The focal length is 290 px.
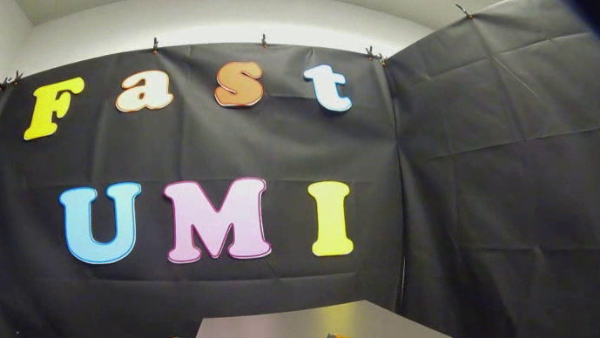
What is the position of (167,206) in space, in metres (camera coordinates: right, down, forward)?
(-0.439, 0.129, 0.871)

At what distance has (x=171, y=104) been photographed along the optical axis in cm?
100.4

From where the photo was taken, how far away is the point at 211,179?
0.944 meters

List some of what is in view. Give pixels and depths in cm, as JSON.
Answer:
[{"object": "pale wall", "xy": [215, 18], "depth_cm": 125.9}]

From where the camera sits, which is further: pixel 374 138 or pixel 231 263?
pixel 374 138

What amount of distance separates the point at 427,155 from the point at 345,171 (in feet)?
1.075

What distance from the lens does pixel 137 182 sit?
0.869 meters

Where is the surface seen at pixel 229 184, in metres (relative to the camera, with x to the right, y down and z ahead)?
(-0.240, 0.056, 0.955)

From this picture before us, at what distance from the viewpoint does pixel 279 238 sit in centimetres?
93.2

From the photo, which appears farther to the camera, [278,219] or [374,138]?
[374,138]

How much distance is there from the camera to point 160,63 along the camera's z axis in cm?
106.4

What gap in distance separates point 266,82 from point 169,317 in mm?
1083

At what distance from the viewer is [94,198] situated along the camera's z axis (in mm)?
804

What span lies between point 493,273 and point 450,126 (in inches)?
22.72

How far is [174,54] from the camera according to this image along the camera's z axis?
1091 millimetres

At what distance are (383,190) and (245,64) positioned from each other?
82.2 cm

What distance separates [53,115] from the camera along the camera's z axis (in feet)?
2.836

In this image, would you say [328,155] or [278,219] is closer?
[278,219]
